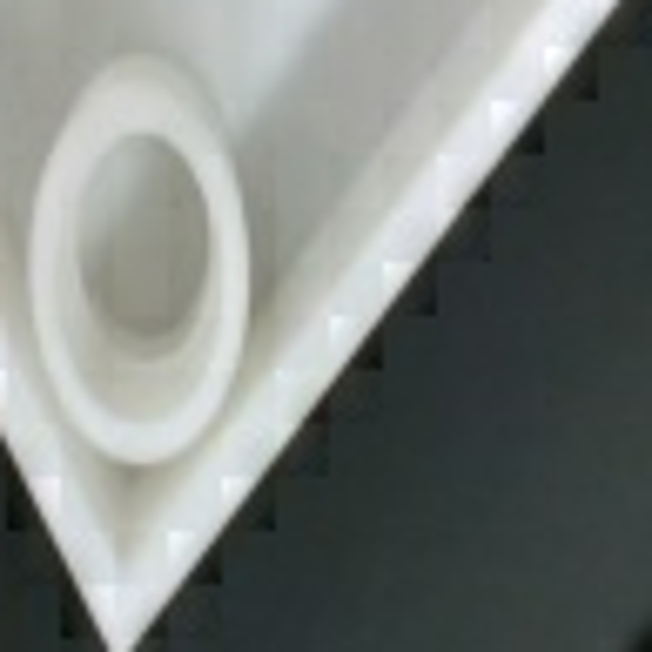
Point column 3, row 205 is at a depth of 192mm.
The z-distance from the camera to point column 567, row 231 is 204mm.
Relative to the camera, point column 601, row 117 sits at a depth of 202mm.
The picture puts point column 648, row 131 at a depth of 203mm.
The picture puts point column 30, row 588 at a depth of 202mm.
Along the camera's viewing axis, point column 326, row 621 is 210mm out.
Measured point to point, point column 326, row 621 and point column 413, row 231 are 49mm apart.
